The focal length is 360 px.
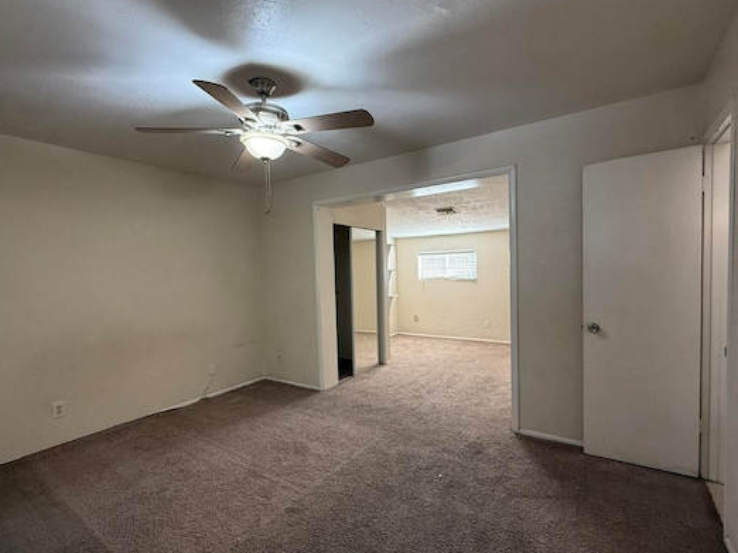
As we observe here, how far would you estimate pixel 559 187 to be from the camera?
8.71 ft

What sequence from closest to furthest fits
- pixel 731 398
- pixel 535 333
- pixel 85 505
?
pixel 731 398 < pixel 85 505 < pixel 535 333

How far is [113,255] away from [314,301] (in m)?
1.91

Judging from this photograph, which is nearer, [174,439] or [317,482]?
[317,482]

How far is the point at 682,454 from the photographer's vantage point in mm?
2175

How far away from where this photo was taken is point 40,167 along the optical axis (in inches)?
110

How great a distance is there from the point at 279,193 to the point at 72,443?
3039mm

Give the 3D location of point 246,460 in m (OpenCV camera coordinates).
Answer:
(-0.87, 1.31, 2.50)

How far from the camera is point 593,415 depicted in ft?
7.99

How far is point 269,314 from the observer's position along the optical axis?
4.43 metres

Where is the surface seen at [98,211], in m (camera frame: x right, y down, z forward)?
(-2.34, -0.55, 3.11)

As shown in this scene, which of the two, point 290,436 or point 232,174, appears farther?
point 232,174

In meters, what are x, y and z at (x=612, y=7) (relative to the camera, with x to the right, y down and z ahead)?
(1.00, -1.09, 1.54)

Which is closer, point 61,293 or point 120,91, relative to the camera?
point 120,91

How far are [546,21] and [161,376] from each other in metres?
3.97

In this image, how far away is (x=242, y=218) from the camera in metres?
4.30

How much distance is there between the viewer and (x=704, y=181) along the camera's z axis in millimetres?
2127

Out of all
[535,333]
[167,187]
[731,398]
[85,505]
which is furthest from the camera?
[167,187]

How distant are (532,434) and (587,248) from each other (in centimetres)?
147

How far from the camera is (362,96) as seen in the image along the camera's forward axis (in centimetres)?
226

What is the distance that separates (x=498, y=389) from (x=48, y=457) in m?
4.03

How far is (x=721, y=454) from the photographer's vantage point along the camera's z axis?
2.08 meters

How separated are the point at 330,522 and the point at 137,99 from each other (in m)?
2.63
